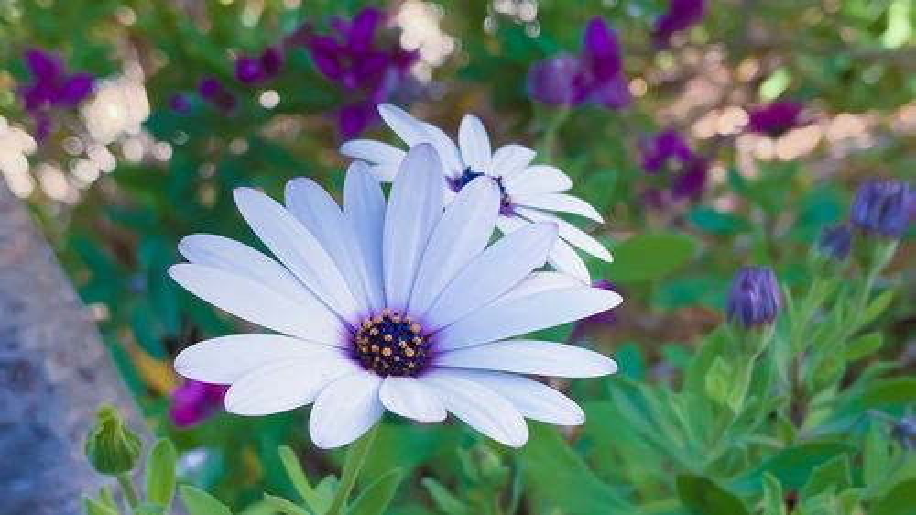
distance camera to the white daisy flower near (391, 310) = 0.28 metres
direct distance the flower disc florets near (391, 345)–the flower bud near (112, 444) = 0.04 metres
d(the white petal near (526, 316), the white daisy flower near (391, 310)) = 0.03 metres
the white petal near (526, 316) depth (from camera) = 0.26 metres
